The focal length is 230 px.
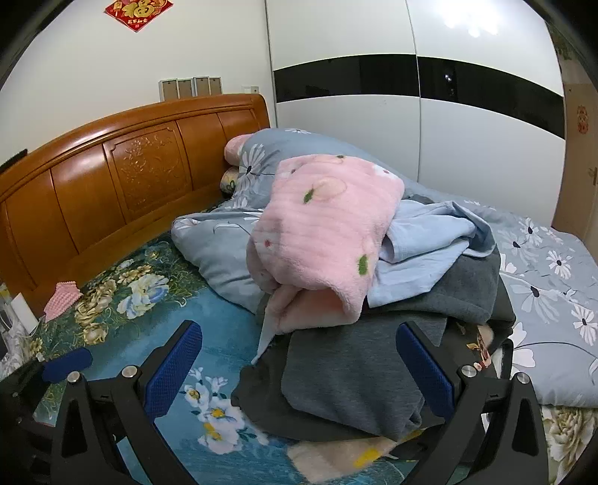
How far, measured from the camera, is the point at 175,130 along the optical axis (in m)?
0.841

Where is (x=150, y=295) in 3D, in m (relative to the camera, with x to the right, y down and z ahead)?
(-0.420, 0.115, 0.541)

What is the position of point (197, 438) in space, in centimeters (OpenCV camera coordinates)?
(-15.9, 28.7, 24.4)

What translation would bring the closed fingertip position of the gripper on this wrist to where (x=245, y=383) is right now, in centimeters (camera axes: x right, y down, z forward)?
(-8.6, 16.9, 18.7)

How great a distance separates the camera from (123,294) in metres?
0.544

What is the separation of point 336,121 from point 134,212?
4.157 feet

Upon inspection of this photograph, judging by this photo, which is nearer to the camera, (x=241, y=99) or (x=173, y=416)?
(x=173, y=416)

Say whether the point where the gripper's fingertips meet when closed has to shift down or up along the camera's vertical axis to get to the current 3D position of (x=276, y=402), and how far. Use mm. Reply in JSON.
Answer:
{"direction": "down", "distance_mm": 165}

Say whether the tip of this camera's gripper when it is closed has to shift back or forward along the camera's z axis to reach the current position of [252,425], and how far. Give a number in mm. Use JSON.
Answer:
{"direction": "forward", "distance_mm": 144}

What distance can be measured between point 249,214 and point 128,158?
2.149ft

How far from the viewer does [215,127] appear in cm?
101.2

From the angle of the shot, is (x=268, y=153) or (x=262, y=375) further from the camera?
(x=268, y=153)

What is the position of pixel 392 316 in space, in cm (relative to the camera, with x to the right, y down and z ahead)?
(9.3, 6.1, 21.0)

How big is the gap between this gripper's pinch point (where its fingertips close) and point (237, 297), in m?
0.407

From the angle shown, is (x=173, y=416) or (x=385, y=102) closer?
(x=173, y=416)

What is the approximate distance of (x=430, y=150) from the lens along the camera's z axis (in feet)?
3.447

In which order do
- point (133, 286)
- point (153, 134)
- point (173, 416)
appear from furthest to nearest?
point (153, 134) > point (133, 286) > point (173, 416)

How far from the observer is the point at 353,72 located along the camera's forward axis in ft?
3.434

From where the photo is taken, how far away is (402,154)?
45.65 inches

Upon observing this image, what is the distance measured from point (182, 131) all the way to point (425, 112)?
1276mm

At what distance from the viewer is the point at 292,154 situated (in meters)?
0.788

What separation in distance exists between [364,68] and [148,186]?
4.430ft

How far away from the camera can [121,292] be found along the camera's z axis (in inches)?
21.83

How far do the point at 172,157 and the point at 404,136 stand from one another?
4.074 feet

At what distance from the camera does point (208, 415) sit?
0.282 m

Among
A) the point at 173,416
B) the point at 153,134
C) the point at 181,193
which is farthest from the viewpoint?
the point at 181,193

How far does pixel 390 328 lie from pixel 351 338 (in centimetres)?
4.0
